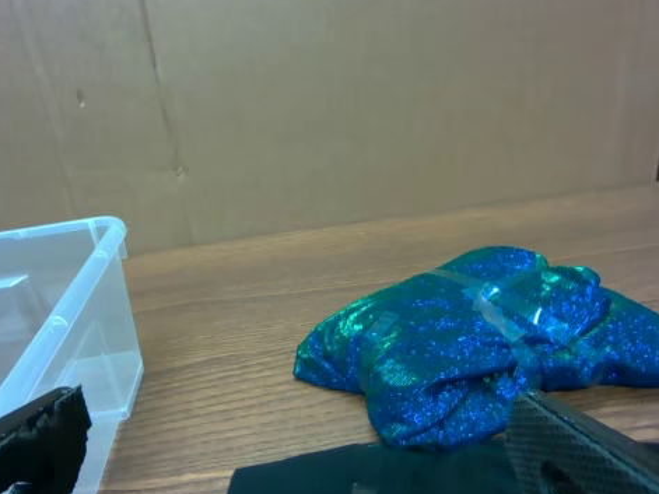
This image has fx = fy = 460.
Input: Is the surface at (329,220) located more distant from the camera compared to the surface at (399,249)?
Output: yes
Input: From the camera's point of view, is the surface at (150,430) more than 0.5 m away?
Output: no
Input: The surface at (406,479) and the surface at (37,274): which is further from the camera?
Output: surface at (37,274)
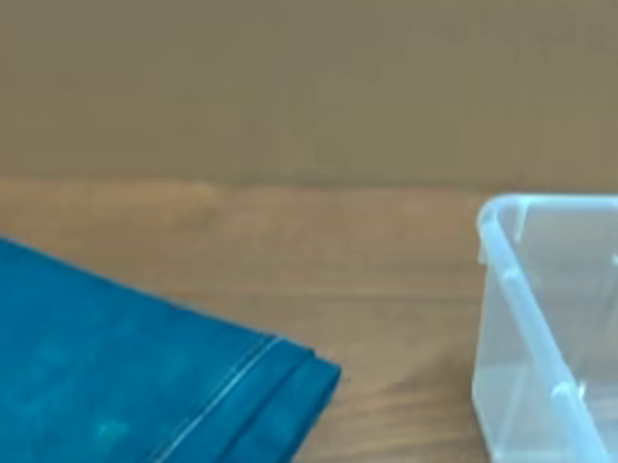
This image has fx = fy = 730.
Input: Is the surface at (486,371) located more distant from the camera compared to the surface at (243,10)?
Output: no
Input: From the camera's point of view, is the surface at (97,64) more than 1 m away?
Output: no
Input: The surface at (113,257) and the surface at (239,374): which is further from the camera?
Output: surface at (113,257)
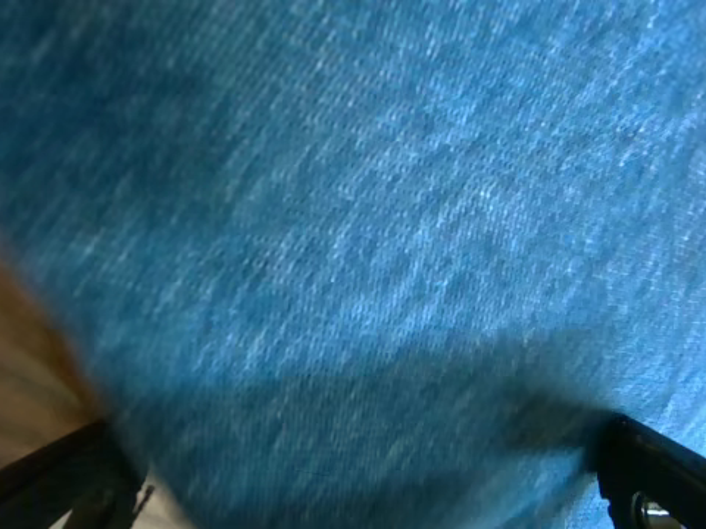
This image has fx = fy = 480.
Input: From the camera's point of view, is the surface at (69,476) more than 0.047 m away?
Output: yes
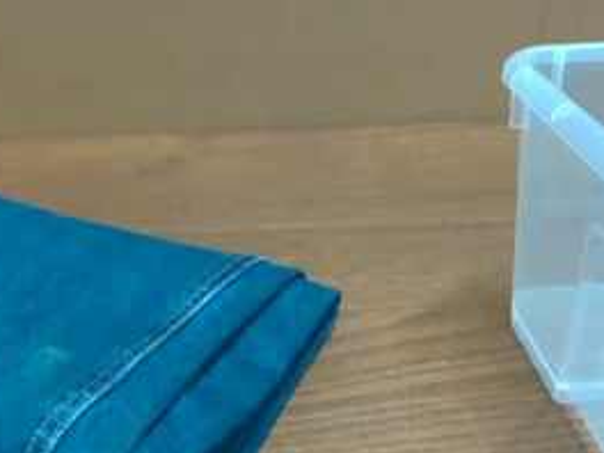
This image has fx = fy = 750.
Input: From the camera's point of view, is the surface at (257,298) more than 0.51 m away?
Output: no
